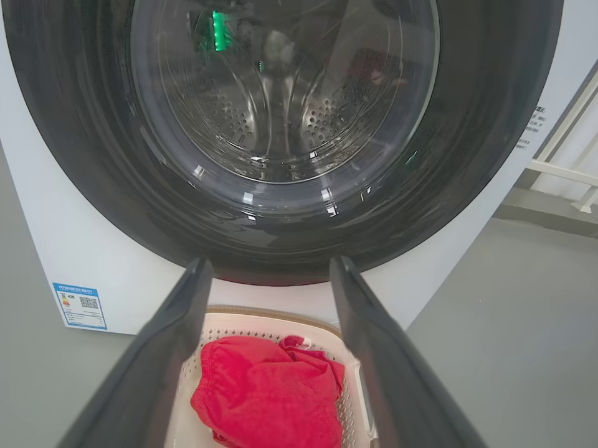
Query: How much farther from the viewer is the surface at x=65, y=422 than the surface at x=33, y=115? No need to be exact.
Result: ~10 centimeters.
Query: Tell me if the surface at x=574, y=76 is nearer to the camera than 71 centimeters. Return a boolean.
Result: True
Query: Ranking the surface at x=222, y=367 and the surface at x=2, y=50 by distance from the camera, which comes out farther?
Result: The surface at x=222, y=367.
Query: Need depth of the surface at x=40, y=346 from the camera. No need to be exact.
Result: ~40 centimeters.
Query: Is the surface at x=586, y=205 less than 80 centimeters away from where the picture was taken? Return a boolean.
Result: False
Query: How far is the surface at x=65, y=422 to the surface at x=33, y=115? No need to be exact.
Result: ~38 centimeters.
